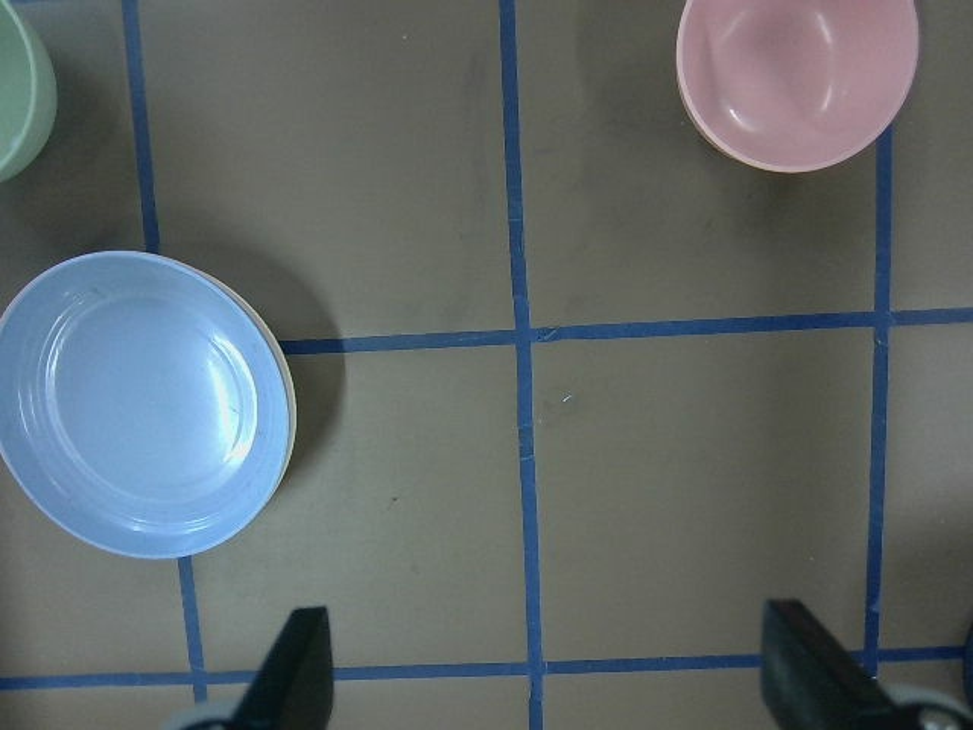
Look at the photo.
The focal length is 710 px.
Operator: Move the end effector until it points at the pink plate near (792, 84) — how far in each direction, sideways and vertical, in centimeters?
Robot: 17.6 centimeters to the right and 20.0 centimeters up to line up with the pink plate near (792, 84).
Operator: find the forward offset of the blue plate near (146, 388) from the fingertips along the gripper's axis
I need it in centimeters.
Robot: 32.3 centimeters from the fingertips.
Operator: How far to the left or right of where the gripper is pointing is the blue plate near (146, 388), in centimeters?
Robot: Around 24.6 centimeters to the left.
Operator: Based on the wrist camera, what up or down move of the end effector aligns it with the blue plate near (146, 388), in centimeters?
Robot: Looks like 0.6 centimeters up.
Operator: Along the approach axis only, how far from the fingertips to the pink plate near (792, 84), in centimeters?
Robot: That'd be 30.5 centimeters.
